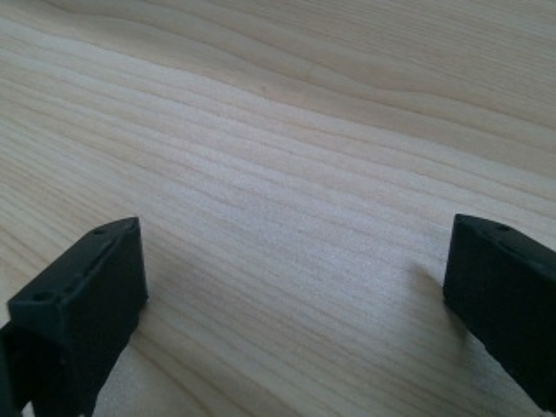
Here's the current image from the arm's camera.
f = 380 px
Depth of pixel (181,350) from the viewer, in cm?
~9.5 centimetres
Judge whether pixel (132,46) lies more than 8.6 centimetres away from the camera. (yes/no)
Yes
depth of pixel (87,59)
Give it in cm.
~14.4 centimetres
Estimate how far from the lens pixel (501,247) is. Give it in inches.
~2.8 inches
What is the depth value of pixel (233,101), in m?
~0.136 metres
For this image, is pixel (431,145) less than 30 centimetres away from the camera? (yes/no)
Yes
